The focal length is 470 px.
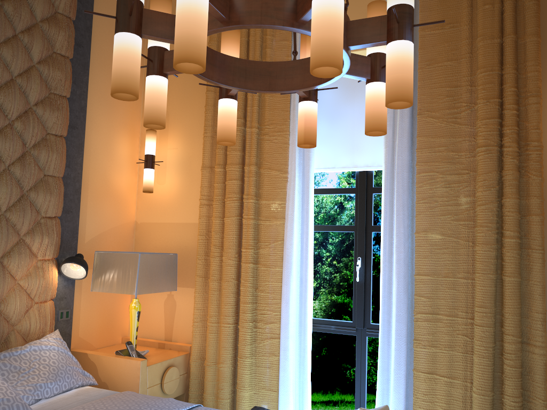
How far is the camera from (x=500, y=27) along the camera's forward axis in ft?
9.87

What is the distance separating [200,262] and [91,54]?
187cm

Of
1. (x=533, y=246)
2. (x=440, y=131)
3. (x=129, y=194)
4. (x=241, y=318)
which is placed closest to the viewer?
(x=533, y=246)

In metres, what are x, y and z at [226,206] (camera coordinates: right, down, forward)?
(-0.36, -0.06, 3.65)

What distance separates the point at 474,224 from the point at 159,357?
2448 millimetres

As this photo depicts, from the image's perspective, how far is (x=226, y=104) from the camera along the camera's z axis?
83.5 inches

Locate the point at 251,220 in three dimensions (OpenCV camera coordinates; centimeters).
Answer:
(-17, 4, 356)

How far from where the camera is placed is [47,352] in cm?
303

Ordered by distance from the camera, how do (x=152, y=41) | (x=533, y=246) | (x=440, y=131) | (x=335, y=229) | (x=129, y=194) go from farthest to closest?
(x=129, y=194), (x=335, y=229), (x=440, y=131), (x=533, y=246), (x=152, y=41)

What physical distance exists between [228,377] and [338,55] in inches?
112

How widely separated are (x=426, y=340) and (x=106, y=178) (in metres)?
2.76

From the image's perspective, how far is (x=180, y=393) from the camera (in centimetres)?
369

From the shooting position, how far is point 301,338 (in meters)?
3.47

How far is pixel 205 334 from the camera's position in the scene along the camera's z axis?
3.71 m

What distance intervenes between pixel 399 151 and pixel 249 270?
137cm

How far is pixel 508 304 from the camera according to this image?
2.83 metres

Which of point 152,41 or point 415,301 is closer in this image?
point 152,41

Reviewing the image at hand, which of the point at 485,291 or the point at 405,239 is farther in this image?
the point at 405,239

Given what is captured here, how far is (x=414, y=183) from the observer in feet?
10.7

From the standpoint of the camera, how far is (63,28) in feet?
11.1

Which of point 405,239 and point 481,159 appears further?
point 405,239

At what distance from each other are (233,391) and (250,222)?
4.18 ft

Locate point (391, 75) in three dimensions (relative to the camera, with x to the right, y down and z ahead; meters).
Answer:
(0.37, -0.44, 1.50)
